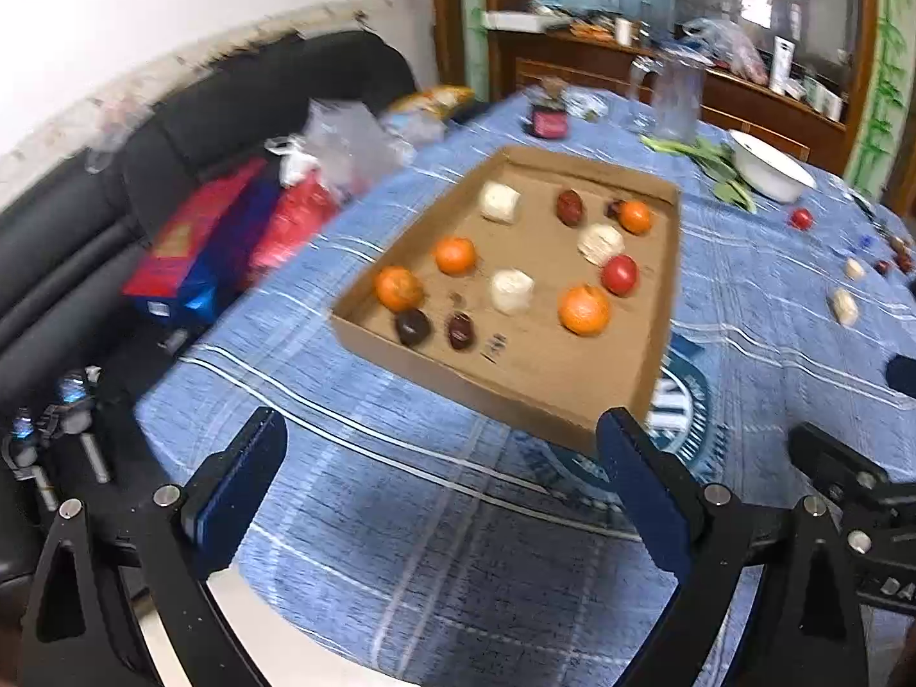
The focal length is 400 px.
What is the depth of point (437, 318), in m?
0.286
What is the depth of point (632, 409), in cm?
21.3
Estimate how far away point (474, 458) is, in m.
0.206
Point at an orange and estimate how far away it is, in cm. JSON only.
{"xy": [584, 313], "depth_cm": 24.7}
